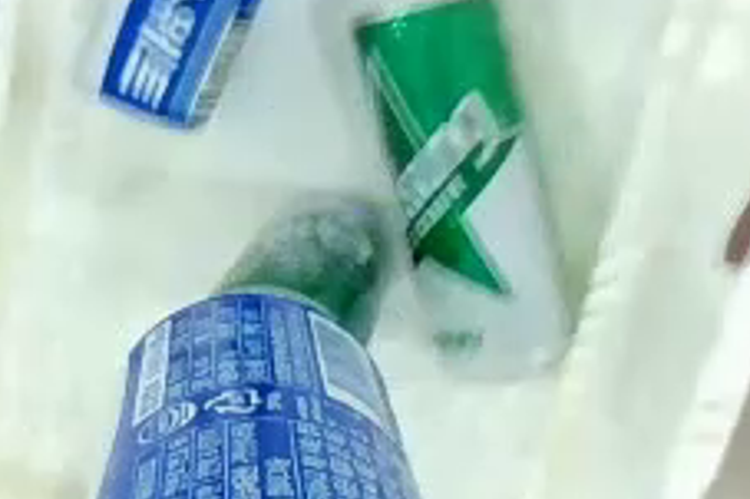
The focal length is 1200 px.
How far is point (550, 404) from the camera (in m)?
0.456
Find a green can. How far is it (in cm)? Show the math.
Pixel: (484, 246)
Opposite edges: (423, 6), (515, 375)
Apparent span = √((515 - 423)² + (375 - 6)²) = 380 px
True span ≈ 12.9 cm
Depth = focal length · true span / apparent span = 1200 · 12.9 / 380 = 40.7 cm
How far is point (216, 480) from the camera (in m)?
0.147
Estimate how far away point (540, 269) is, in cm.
39.9
